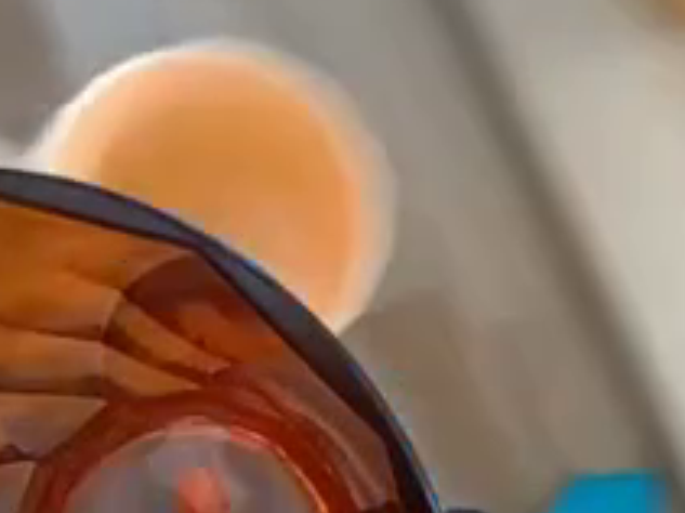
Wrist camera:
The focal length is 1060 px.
Query: What's the 3D distance the spot at (618, 147) to the spot at (683, 176) in meters?
Result: 0.022
Query: Please report the distance between the lens and the spot at (667, 267). Report lengths in meters.
Result: 0.320
Query: Estimate depth: the spot at (660, 241). Report lengths in meters.
Result: 0.321
Query: Looking at this photo, what's the depth of the spot at (485, 248) in meters?
Result: 0.363
Query: Report the depth value at the spot at (660, 264). Report lengths in meters.
Result: 0.320
